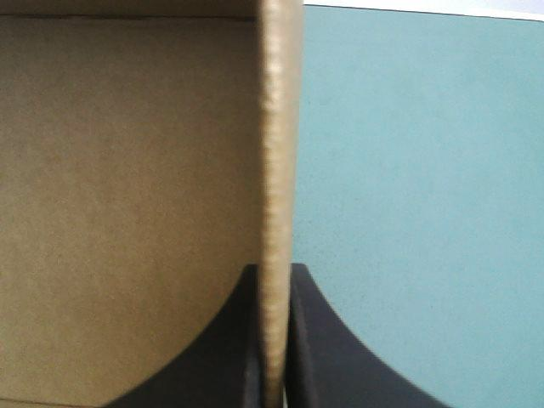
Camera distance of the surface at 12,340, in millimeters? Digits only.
187
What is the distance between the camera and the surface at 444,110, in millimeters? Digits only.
478
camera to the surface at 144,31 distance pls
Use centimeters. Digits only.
16.5
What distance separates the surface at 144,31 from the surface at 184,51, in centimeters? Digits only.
1.8
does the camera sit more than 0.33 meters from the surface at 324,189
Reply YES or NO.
YES
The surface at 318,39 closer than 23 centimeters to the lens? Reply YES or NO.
NO
